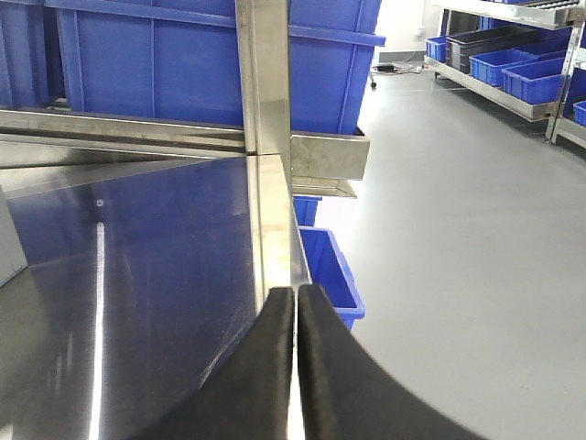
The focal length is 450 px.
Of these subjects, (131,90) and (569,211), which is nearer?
(131,90)

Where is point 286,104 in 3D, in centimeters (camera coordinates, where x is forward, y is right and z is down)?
(61.6, -0.8, -13.5)

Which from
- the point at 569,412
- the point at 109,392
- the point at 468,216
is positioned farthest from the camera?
the point at 468,216

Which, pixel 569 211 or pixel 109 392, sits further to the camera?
pixel 569 211

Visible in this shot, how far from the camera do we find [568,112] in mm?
2816

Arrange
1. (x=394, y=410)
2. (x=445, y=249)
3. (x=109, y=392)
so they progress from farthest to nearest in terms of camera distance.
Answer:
1. (x=445, y=249)
2. (x=109, y=392)
3. (x=394, y=410)

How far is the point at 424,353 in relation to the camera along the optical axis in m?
1.343

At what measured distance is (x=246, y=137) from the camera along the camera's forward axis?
0.639 meters

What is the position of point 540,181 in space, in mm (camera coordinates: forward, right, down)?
(2391, 1300, -117)

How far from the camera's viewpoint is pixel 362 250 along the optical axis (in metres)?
1.832

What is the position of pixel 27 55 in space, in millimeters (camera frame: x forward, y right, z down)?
(650, -375, -211)

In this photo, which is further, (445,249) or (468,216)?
(468,216)

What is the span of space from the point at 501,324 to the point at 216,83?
48.23 inches

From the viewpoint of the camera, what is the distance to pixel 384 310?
1512mm

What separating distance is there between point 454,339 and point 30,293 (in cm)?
129.3

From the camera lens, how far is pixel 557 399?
1.196 m

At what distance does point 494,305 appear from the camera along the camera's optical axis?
1.532 meters

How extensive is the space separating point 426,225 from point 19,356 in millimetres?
1883

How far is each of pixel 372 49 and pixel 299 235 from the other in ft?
1.239

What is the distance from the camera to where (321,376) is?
2.99 inches

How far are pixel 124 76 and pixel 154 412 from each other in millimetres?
542

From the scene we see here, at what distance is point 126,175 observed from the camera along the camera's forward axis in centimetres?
58.6

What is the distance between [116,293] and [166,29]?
42.9cm
